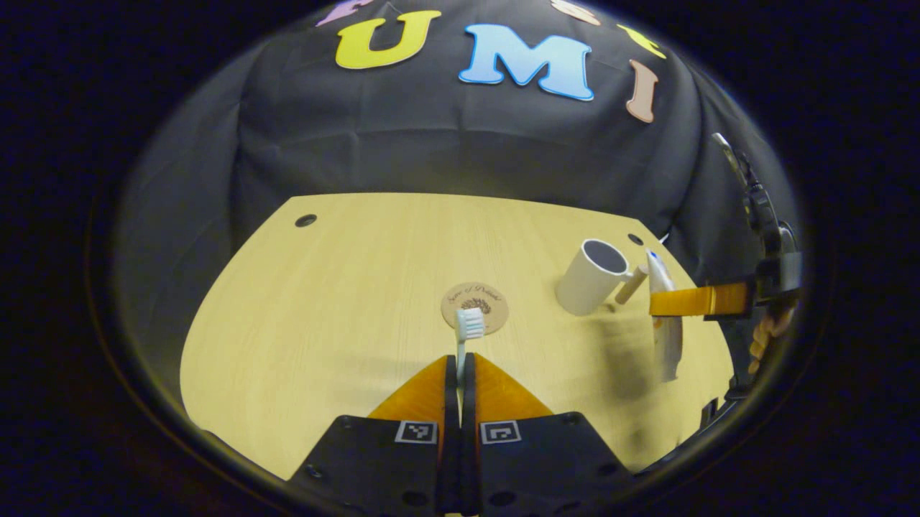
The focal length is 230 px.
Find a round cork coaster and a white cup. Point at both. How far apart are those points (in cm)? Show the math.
Round cork coaster: at (471, 295), depth ≈ 34.6 cm
White cup: at (599, 268), depth ≈ 27.9 cm
Offset in the image plane ≈ 18.4 cm
Depth offset = 34.6 - 27.9 = 6.7 cm
Distance = √(offset in the image plane² + depth offset²) = √(18.4² + 6.7²) = 19.6 cm
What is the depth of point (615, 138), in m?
0.543
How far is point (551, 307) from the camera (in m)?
0.346
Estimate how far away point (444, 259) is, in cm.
41.1
